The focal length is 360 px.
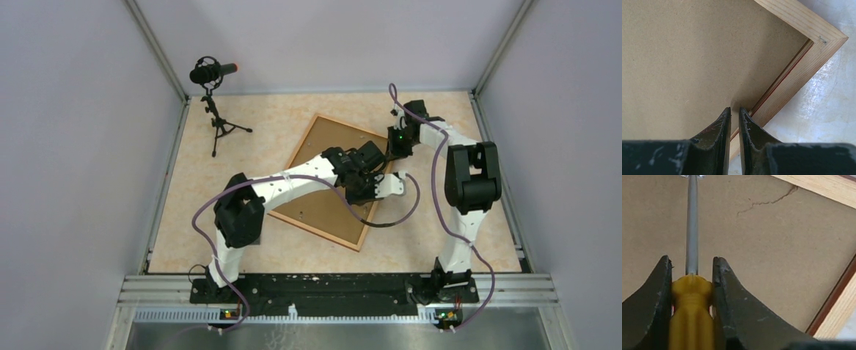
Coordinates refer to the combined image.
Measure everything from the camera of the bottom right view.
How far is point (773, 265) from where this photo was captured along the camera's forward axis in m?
0.24

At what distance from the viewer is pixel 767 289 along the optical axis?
0.25m

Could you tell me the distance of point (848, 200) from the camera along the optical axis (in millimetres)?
216

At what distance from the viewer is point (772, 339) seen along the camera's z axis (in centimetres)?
7.2

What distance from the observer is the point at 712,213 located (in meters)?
0.22

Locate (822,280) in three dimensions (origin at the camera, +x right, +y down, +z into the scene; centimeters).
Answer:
(5.5, 1.1, 24.8)

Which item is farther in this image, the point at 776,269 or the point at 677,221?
the point at 776,269

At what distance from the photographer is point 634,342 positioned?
0.07 meters

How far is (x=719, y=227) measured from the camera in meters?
0.23

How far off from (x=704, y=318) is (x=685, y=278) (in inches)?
0.66

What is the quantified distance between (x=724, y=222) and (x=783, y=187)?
0.04 metres

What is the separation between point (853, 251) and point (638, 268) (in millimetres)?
140

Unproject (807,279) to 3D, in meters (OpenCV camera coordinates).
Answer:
(0.045, 0.011, 0.247)

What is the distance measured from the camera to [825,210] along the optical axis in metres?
0.22

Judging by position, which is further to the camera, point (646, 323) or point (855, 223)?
point (855, 223)

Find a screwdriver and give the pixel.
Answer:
[692, 217]

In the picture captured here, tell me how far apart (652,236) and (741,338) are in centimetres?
16.7

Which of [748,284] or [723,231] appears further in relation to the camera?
[748,284]
